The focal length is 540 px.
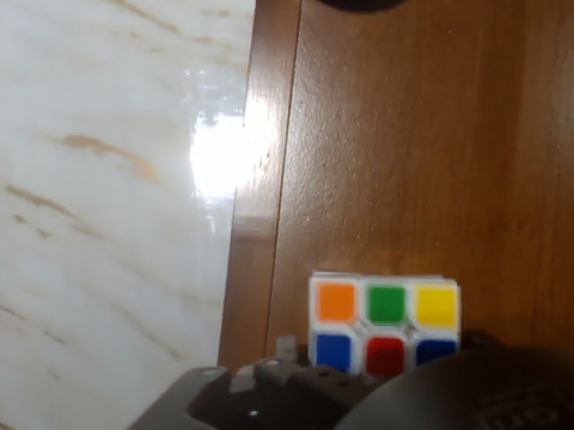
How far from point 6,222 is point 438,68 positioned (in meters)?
0.445

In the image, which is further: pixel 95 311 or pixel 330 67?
pixel 95 311

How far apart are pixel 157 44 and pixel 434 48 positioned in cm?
35.0

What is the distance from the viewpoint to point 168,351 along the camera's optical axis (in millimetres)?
524

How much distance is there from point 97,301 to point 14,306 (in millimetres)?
80

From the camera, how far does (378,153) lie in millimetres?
260

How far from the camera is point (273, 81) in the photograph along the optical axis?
261 mm

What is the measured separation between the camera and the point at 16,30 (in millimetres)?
538

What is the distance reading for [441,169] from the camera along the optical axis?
259 mm

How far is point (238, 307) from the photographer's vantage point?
0.257 m

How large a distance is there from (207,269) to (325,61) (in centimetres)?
31.0

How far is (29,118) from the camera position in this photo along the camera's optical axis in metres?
0.534

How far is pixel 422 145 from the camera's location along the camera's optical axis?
0.260 m

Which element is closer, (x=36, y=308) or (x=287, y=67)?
(x=287, y=67)

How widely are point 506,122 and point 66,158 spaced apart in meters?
0.421

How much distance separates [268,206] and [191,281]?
0.289 metres

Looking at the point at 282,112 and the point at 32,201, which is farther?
the point at 32,201

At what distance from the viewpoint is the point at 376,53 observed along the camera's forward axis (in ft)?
0.860

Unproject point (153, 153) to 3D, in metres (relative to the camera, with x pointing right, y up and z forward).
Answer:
(-0.131, 0.061, 0.532)

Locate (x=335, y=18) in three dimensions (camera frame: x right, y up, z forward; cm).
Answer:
(2.3, 9.5, 26.3)

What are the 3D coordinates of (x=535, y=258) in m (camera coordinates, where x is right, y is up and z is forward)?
(0.117, -0.021, 0.257)
